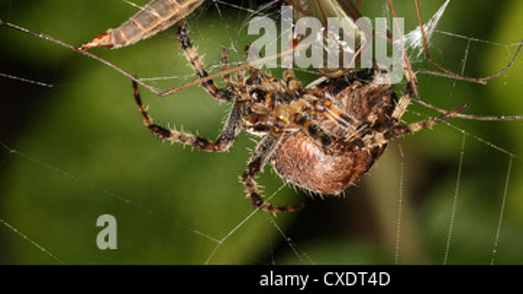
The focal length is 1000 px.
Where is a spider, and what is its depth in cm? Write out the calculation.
Location: (302, 123)
Edges: (139, 109), (458, 112)
Span in the image = √((458 - 139)² + (112 - 109)²) = 319 px
Actual span ≈ 2.8 cm
Distance = focal length · actual span / span in the image = 1000 · 2.8 / 319 = 8.8 cm
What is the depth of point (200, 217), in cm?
10.2
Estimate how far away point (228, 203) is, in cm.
10.3
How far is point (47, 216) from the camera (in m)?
0.10
